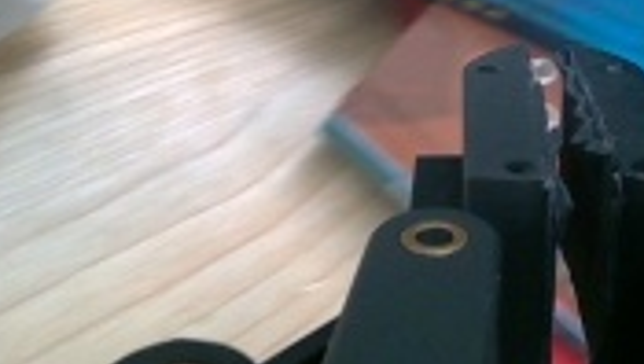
Seen from the camera, of the surface at column 513, row 178 and the surface at column 123, row 307 the further one is the surface at column 123, row 307.
The straight-line distance between the surface at column 145, row 182 and the surface at column 123, row 307 is 22 millimeters.
For the surface at column 145, row 182 versus the surface at column 458, row 218, closer to the camera is the surface at column 458, row 218.
